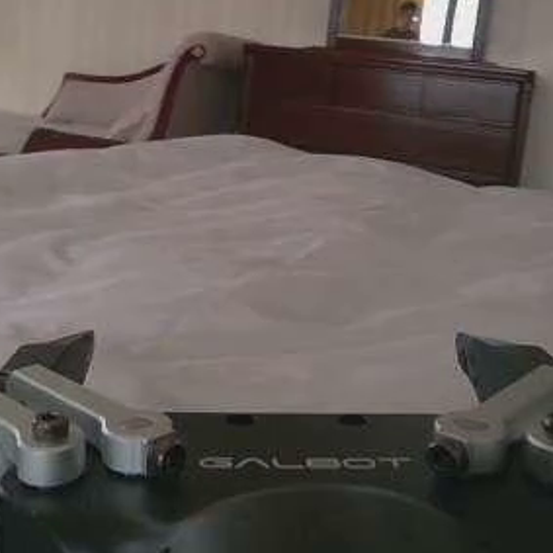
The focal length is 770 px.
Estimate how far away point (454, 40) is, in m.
3.342
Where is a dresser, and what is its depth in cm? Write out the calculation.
Position in the image: (442, 116)
Opposite edges: (245, 90), (527, 130)
Size in pixels = √((527 − 245)² + (130 − 90)²) = 285 px
True size ≈ 114.0 cm
Distance from the camera = focal length × true size ÷ size in pixels = 770 × 114.0 ÷ 285 = 308.0 cm
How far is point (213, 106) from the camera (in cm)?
331.8
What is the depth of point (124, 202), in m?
0.882
